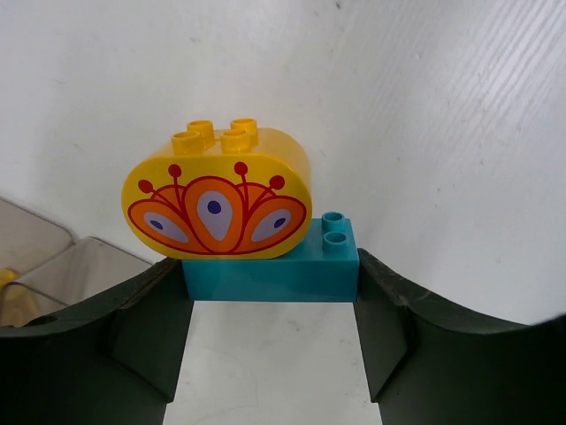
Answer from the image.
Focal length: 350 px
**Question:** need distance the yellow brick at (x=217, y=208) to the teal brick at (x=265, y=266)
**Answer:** roughly 28 mm

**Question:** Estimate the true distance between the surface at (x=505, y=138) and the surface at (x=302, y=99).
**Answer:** roughly 107 mm

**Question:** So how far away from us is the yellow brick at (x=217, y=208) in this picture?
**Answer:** roughly 111 mm

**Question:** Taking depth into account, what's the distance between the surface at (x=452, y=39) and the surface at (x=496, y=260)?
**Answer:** roughly 124 mm

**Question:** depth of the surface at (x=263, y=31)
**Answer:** roughly 170 mm

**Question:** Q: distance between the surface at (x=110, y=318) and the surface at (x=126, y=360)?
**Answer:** roughly 13 mm

